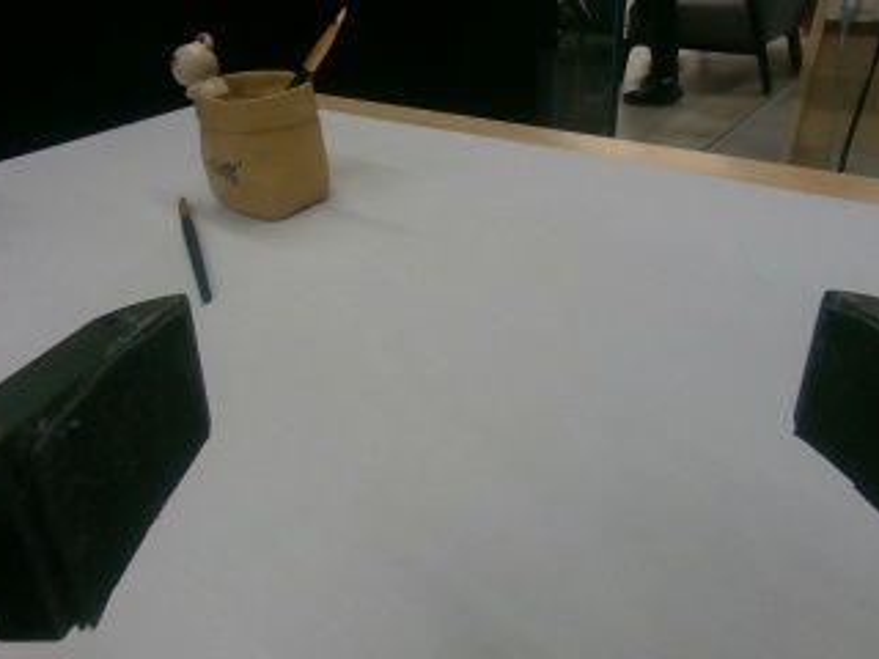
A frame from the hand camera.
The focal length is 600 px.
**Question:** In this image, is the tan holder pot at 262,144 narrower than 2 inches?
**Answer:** no

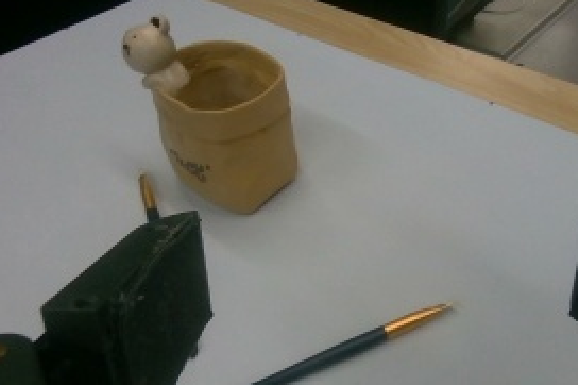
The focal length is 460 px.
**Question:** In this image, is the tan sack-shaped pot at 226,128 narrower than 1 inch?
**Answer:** no

